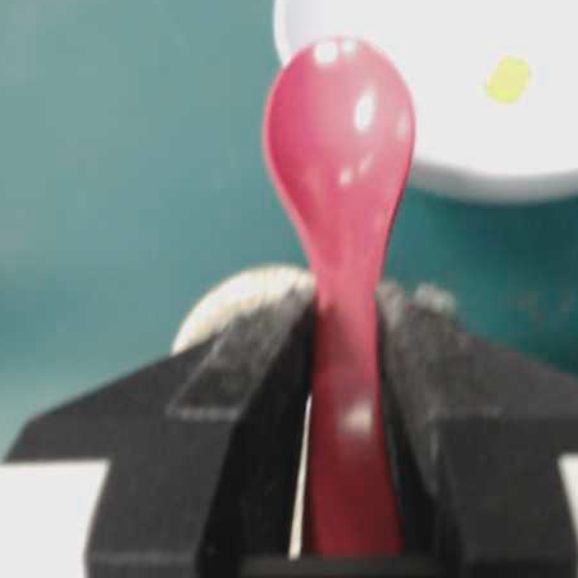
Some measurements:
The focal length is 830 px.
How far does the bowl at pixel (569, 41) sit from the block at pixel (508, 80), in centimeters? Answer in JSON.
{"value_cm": 3.5}
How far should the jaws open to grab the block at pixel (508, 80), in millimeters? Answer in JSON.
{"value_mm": 14}
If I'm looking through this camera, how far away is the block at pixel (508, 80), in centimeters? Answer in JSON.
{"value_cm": 30.4}
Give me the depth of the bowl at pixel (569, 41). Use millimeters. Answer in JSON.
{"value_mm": 318}
